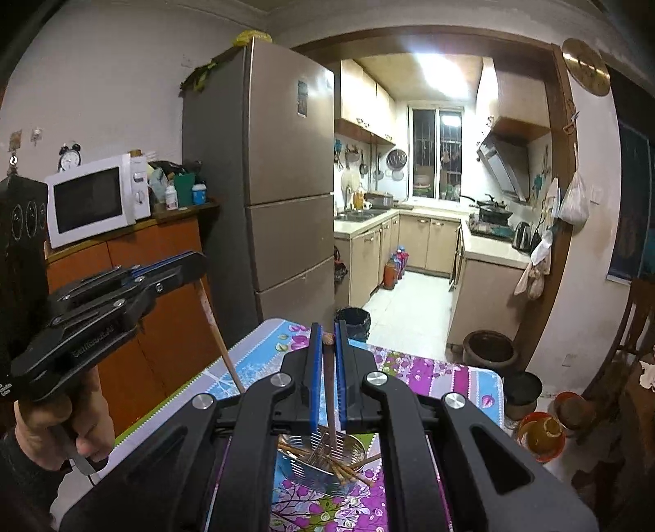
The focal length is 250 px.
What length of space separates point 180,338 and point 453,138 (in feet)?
11.882

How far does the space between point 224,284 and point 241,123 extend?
28.08 inches

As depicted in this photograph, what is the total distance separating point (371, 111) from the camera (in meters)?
2.130

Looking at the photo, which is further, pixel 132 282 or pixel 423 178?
pixel 423 178

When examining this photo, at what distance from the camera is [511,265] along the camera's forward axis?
126.3cm

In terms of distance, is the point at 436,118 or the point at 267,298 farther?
the point at 436,118

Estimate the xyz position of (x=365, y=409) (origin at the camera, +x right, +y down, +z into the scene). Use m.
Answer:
(0.011, 0.043, 0.069)

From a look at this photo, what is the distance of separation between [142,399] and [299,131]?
1.343 metres

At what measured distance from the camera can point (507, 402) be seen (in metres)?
1.032

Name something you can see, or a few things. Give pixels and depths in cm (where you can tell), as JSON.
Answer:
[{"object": "fridge", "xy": [283, 197], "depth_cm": 97.8}, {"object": "orange cabinet", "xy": [164, 295]}, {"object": "dark chopstick", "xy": [330, 393]}, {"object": "black bin", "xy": [354, 321], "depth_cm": 180.8}]

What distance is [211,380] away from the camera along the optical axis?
56.7 cm

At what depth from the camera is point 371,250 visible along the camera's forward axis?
86.85 inches

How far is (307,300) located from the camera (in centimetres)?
126.6

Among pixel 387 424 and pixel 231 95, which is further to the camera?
pixel 231 95

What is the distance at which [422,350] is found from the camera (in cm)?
173.7

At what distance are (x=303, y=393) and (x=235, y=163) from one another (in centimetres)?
95.3

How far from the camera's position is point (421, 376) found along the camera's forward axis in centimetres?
58.4

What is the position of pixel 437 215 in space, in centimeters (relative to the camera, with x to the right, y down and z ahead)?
(128.2, -65.8, 273.2)
